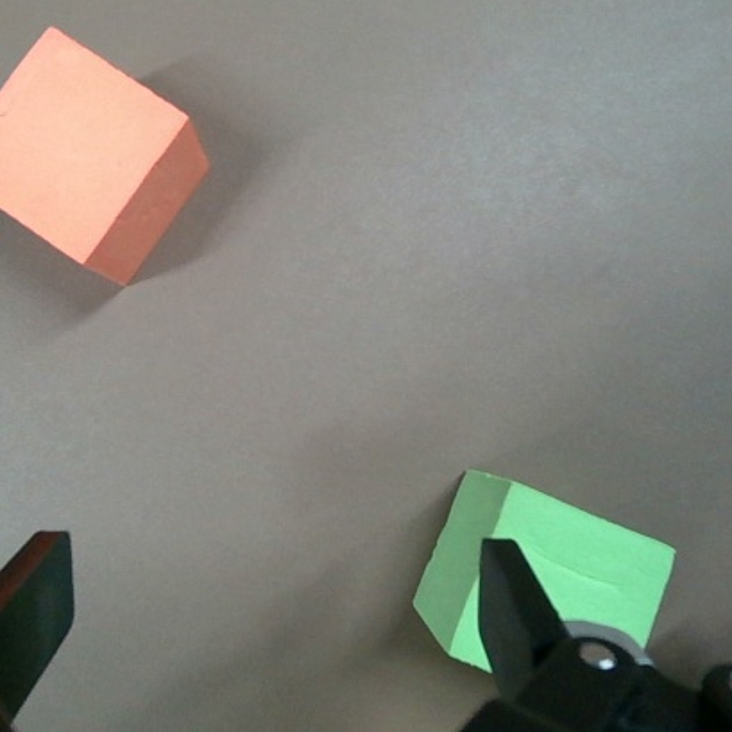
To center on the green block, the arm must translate right.
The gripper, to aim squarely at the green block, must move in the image down.
